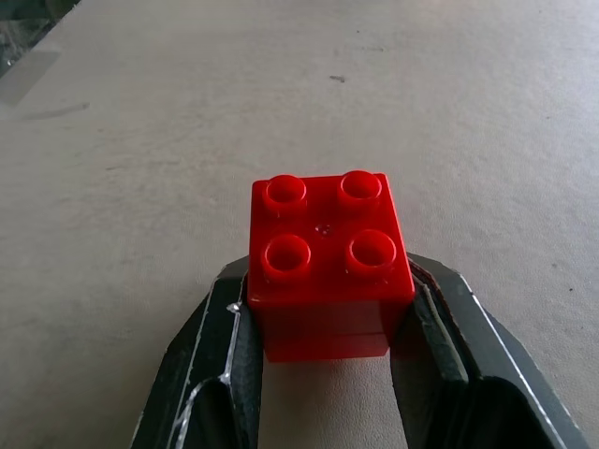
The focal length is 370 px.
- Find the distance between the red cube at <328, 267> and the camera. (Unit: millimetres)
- 72 millimetres
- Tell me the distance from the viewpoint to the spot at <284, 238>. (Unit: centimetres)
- 7.2 centimetres
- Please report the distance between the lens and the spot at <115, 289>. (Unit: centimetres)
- 11.4 centimetres
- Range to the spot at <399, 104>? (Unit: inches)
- 6.6 inches
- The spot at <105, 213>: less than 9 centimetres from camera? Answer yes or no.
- No
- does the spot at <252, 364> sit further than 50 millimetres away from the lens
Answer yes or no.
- Yes
